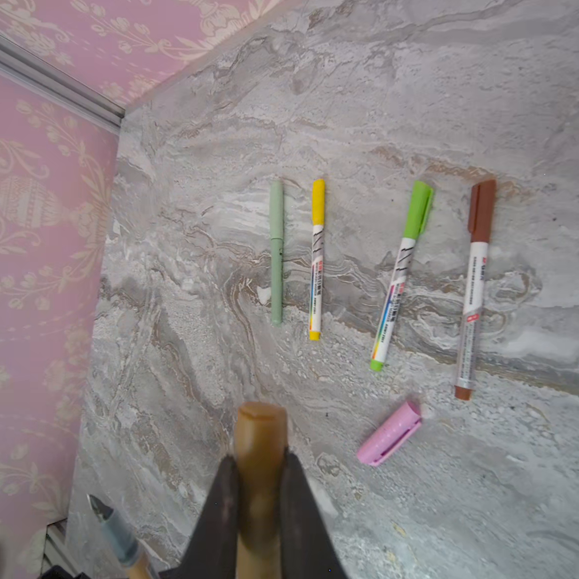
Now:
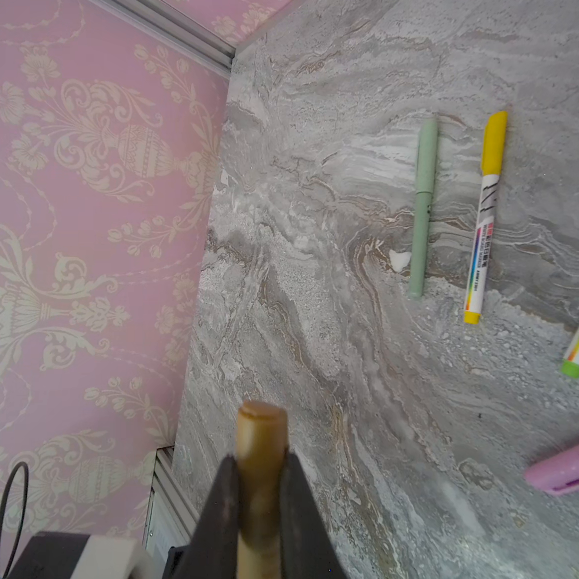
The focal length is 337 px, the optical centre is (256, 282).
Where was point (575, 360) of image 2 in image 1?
[376, 359]
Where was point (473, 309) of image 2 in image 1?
[314, 329]
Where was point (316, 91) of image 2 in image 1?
[194, 154]
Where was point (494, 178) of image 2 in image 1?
[320, 227]
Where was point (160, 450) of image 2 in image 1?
[51, 526]
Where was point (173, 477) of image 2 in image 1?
[67, 553]
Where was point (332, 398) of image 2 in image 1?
[220, 425]
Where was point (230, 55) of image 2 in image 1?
[120, 115]
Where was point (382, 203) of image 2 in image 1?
[249, 248]
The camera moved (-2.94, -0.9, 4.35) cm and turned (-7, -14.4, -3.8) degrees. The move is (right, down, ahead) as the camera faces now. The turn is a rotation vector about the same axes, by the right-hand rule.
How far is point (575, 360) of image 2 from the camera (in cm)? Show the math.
Match in image 1: (376, 359)
Lens distortion: small
Without the rotation = (376, 359) rotated by (7, 14.4, 3.8) degrees = (474, 335)
Disparity in x = 474 - 575 = -101 px
Pixels from centre = 474 - 256 = 218 px
Depth = (focal length · move right - pixels from centre · move ahead) / disparity = (337 · (-2.94) - 218 · 4.35) / (-101) = (-990.78 - 948.3) / (-101) = -1939.08 / (-101) = 19.2 cm
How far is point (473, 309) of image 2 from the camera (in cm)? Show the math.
Match in image 1: (314, 329)
Lens distortion: small
Without the rotation = (314, 329) rotated by (7, 14.4, 3.8) degrees = (404, 296)
Disparity in x = 404 - 473 = -69 px
Pixels from centre = 404 - 256 = 148 px
Depth = (focal length · move right - pixels from centre · move ahead) / disparity = (337 · (-2.94) - 148 · 4.35) / (-69) = (-990.78 - 643.8) / (-69) = -1634.58 / (-69) = 23.7 cm
